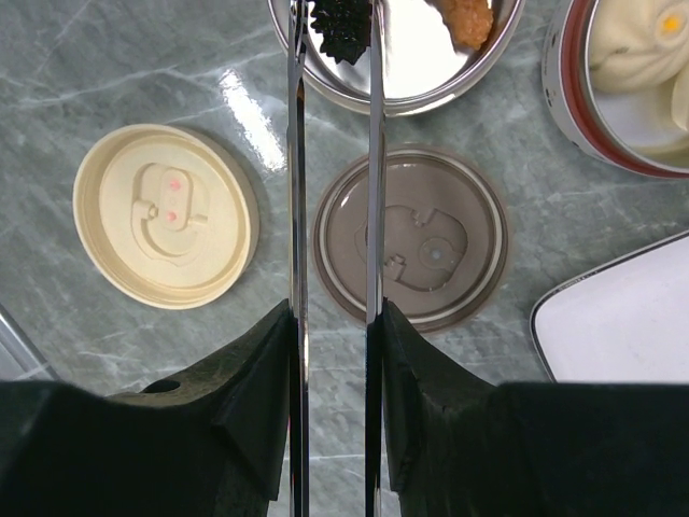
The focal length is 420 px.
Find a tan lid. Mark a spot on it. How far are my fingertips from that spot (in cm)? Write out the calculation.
Where the fingertips would meet: at (337, 308), depth: about 14.9 cm
Tan lid: at (166, 210), depth: about 27.2 cm
Forward = object depth - fingertip depth = 27.2 - 14.9 = 12.3 cm
Right of the fingertips: about -11.5 cm
Down from the fingertips: about -4.8 cm
Total distance = sqrt(forward^2 + right^2 + down^2) = sqrt(12.3^2 + (-11.5)^2 + (-4.8)^2) = 17.5 cm
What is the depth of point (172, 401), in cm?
6.1
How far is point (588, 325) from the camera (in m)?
0.249
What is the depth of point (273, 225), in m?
0.272
